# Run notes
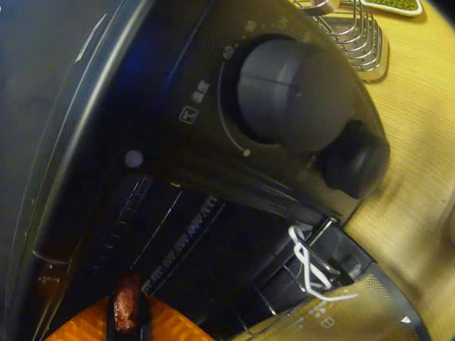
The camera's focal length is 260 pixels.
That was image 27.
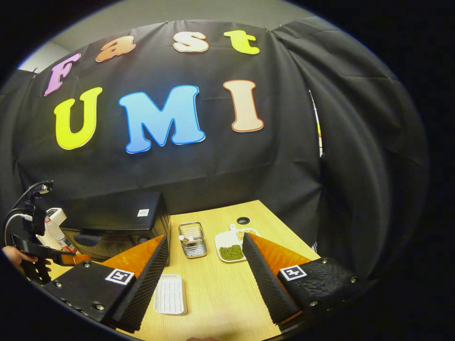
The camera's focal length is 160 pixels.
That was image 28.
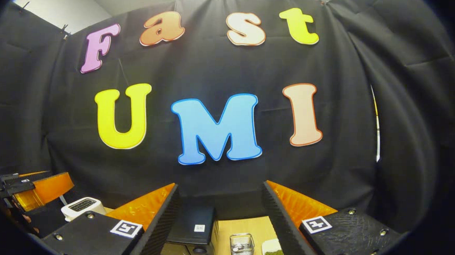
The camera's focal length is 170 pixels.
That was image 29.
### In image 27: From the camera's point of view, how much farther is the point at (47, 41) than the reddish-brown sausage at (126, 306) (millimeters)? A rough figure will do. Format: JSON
{"answer_mm": 173}

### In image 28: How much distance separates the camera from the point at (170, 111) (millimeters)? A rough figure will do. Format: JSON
{"answer_mm": 563}

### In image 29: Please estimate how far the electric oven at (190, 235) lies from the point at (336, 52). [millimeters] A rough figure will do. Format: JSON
{"answer_mm": 1093}

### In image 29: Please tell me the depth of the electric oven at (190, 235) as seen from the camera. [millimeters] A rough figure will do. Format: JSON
{"answer_mm": 388}

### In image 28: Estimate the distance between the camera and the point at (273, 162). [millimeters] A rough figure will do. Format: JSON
{"answer_mm": 741}

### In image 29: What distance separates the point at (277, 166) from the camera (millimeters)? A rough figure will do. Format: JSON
{"answer_mm": 672}

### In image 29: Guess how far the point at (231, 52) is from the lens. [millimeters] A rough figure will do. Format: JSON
{"answer_mm": 674}

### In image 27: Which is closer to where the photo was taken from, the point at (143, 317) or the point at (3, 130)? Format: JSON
{"answer": "point at (143, 317)"}

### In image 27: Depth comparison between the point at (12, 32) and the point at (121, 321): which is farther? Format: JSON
{"answer": "point at (12, 32)"}

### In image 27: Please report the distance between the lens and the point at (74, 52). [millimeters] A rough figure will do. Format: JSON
{"answer_mm": 295}

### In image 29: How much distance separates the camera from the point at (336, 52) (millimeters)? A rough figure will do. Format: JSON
{"answer_mm": 656}

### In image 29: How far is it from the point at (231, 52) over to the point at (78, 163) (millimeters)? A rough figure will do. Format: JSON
{"answer_mm": 965}

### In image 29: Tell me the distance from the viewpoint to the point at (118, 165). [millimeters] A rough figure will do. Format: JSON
{"answer_mm": 630}

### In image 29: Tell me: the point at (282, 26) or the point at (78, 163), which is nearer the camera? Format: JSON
{"answer": "point at (78, 163)"}

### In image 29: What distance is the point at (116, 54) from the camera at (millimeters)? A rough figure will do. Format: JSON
{"answer_mm": 625}

